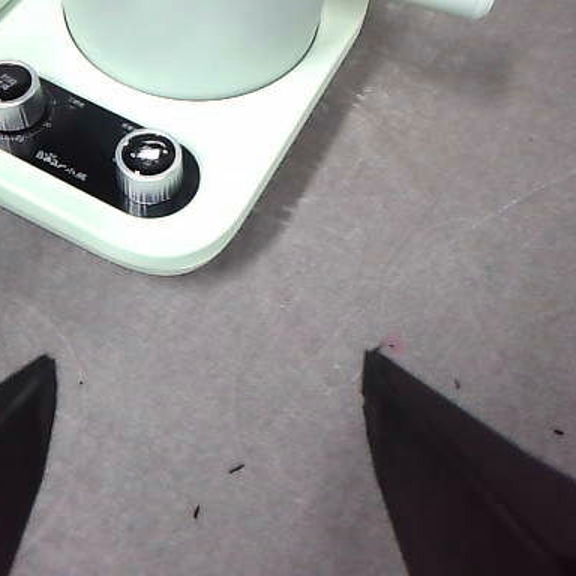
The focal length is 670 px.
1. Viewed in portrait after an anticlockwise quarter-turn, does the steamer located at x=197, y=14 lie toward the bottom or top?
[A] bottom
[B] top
A
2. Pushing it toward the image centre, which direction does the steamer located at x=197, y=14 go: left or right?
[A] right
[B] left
A
